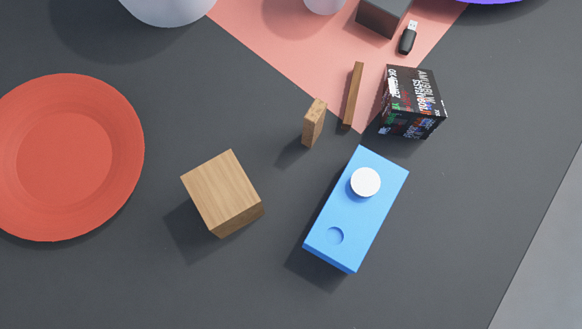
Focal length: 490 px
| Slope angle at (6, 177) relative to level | 26 deg |
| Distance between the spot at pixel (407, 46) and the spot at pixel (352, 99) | 0.08 m |
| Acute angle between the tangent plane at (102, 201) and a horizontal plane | 25 deg |
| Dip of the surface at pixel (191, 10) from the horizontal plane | 81 deg |
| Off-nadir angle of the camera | 14 deg |
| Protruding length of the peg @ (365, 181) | 0.01 m |
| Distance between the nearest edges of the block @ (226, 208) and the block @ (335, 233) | 0.05 m |
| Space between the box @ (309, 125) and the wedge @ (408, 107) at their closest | 0.06 m |
